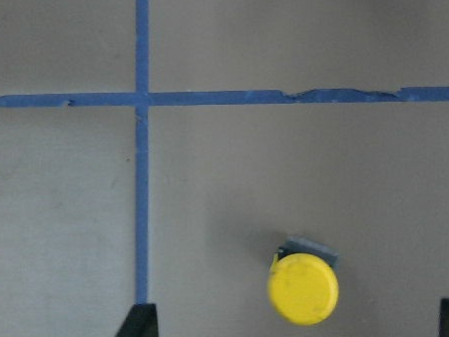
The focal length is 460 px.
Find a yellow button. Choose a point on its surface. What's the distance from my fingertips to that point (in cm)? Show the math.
Where the fingertips would meet: at (295, 312), depth: about 16.0 cm
Yellow button: at (302, 282), depth: about 27.1 cm
Ahead = object depth - fingertip depth = 27.1 - 16.0 = 11.1 cm
Right of the fingertips: about 1.2 cm
Down from the fingertips: about 2.2 cm
Total distance = sqrt(ahead^2 + right^2 + down^2) = sqrt(11.1^2 + 1.2^2 + 2.2^2) = 11.4 cm
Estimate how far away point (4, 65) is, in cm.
36.2
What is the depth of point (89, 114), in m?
0.351
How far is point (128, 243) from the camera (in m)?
0.344
